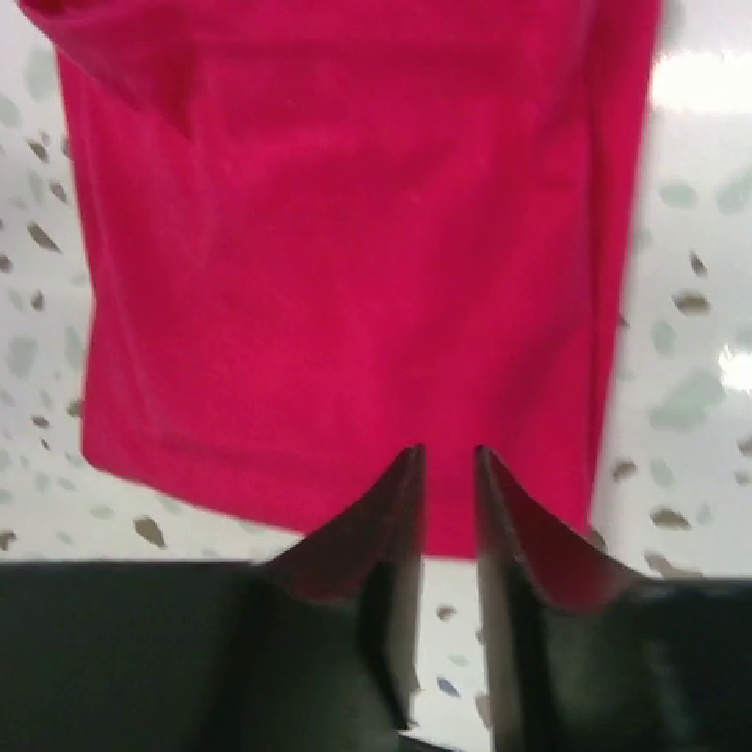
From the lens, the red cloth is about 21.3 cm away.
